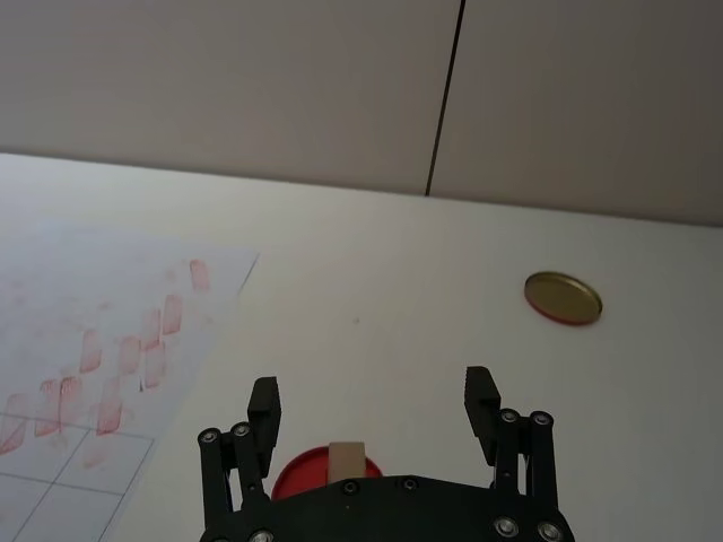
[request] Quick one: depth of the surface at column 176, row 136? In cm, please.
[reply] 48.0 cm
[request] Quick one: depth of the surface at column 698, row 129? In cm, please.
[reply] 42.1 cm
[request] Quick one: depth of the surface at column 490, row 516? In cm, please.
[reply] 10.0 cm
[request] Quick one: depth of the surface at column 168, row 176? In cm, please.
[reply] 47.3 cm
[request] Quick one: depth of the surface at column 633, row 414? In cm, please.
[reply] 29.9 cm
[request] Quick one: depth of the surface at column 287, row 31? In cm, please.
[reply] 40.2 cm
